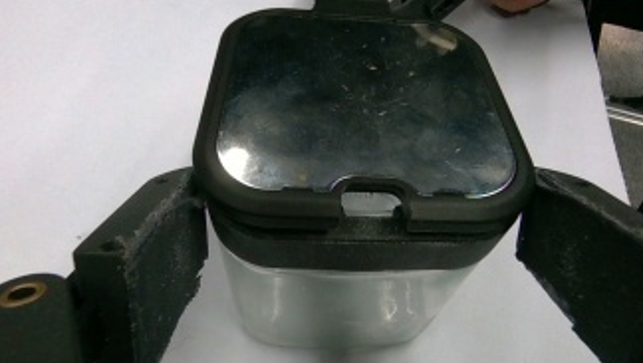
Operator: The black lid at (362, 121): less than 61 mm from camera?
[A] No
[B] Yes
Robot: A
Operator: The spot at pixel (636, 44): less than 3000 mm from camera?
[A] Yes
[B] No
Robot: A
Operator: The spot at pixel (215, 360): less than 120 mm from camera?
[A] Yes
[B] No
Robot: B
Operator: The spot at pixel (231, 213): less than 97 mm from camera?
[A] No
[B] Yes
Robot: B
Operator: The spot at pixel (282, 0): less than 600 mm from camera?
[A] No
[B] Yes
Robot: B
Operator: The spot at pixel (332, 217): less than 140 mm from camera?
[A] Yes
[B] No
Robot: A
